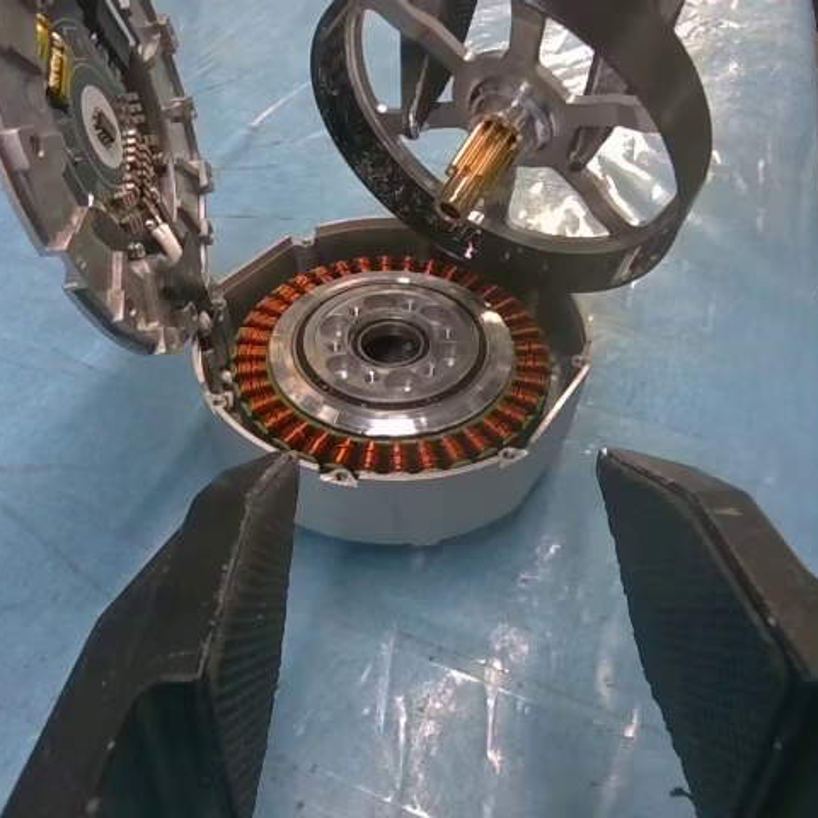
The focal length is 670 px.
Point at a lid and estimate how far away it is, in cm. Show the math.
Location: (524, 120)
Edges: (338, 145), (709, 145)
Size in pixels = 709 − 338 = 371 px
Physical size ≈ 8.1 cm
Distance = focal length × physical size ÷ size in pixels = 670 × 8.1 ÷ 371 = 14.6 cm
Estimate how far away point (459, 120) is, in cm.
15.3
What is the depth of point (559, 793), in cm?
12.0
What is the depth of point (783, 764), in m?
0.062
